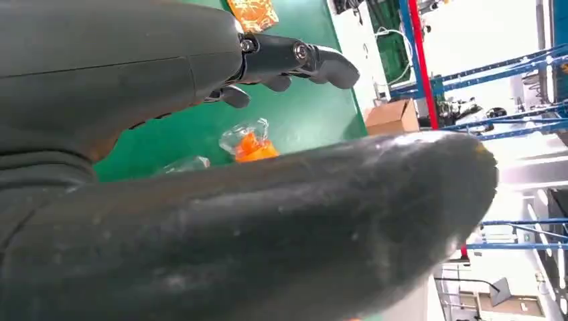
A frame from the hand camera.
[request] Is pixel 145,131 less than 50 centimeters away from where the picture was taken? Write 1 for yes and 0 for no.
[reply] 1
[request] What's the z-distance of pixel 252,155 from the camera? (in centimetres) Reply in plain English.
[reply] 35.0 centimeters from the camera.
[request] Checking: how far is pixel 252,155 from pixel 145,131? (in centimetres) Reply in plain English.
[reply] I'd say 12.4 centimeters.
